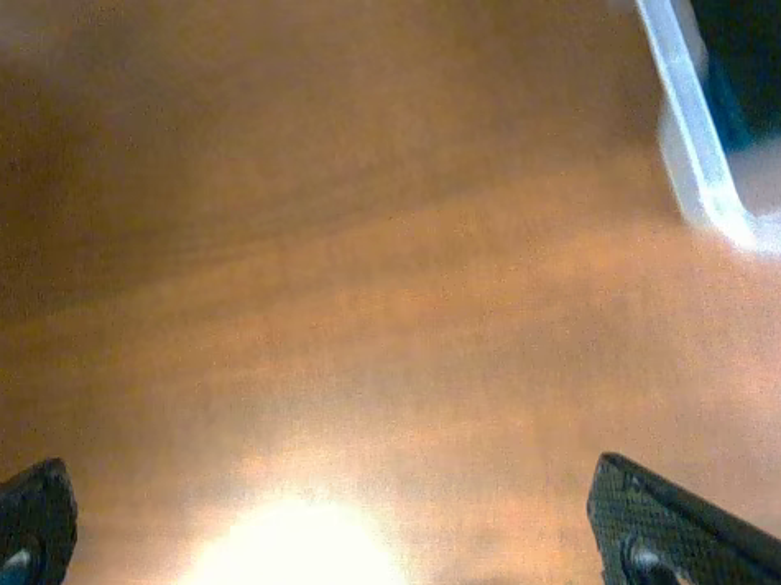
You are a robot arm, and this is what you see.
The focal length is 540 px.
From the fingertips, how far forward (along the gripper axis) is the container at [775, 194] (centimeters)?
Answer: Roughly 24.1 cm ahead of the tips.
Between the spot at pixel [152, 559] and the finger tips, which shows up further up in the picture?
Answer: In the picture, the finger tips appear further up.
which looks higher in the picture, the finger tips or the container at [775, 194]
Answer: The container at [775, 194] is higher in the picture.
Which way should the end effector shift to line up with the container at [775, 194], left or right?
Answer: Should be right.
